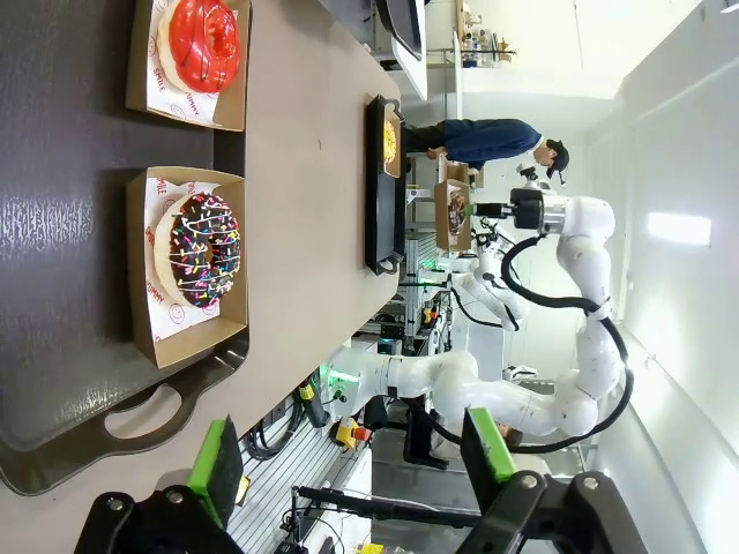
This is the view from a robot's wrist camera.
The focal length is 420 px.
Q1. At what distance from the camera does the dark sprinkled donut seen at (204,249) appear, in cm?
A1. 31.1

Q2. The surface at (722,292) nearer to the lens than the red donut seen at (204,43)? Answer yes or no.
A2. no

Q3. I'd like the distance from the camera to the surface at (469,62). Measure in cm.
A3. 410.9

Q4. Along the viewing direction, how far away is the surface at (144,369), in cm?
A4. 30.1

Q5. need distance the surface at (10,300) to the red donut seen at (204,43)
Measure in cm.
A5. 23.8

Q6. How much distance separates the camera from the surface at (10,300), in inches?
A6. 7.2

